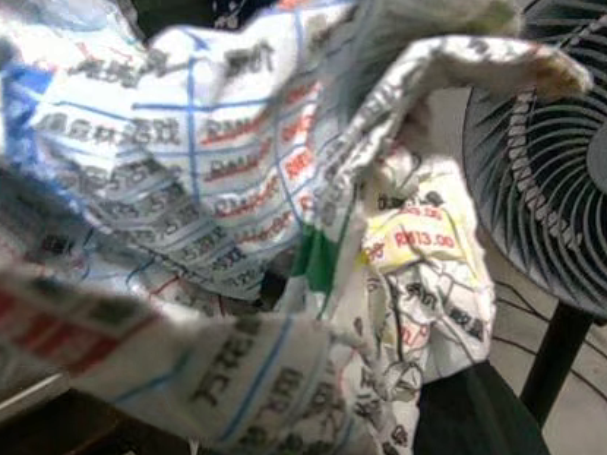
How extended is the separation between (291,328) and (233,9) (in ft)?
3.229

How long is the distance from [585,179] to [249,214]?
16.51 inches

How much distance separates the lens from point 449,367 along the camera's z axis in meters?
0.064

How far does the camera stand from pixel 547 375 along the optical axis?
64.4 centimetres

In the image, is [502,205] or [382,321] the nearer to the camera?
[382,321]

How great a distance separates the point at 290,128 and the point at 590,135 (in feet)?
1.349

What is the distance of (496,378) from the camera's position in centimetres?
6.6

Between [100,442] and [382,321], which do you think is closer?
[382,321]

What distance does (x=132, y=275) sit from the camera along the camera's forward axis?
0.064 meters

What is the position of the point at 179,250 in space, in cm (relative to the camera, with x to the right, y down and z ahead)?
(-1.3, 0.3, 6.4)

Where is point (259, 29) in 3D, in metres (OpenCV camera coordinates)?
(-0.005, -0.020, 0.062)

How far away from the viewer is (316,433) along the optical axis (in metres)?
0.059

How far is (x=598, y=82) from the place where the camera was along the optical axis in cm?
40.4

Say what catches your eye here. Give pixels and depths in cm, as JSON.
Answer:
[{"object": "crumpled printed newspaper wad", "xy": [231, 234], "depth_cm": 6.3}]

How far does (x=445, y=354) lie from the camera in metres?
0.064

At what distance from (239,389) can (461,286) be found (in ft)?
0.089

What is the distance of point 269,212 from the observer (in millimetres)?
62
